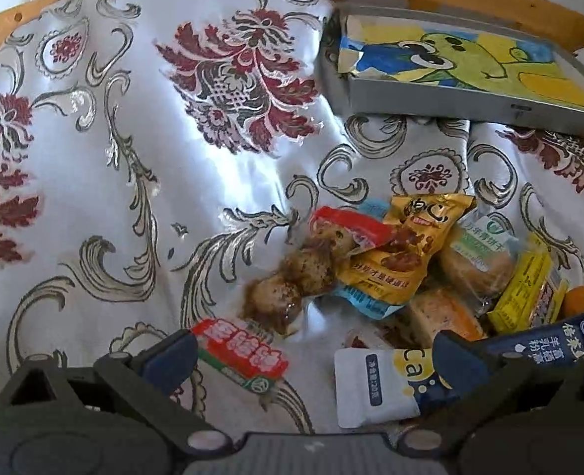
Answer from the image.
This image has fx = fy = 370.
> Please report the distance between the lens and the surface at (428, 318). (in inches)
about 8.2 inches
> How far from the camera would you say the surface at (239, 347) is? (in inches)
about 7.5 inches
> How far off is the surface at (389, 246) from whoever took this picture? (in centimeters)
about 23.5 centimeters
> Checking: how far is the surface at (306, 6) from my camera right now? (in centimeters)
about 36.9 centimeters
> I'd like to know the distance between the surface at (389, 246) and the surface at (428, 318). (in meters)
about 0.054 meters
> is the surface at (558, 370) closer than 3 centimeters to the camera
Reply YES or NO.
NO
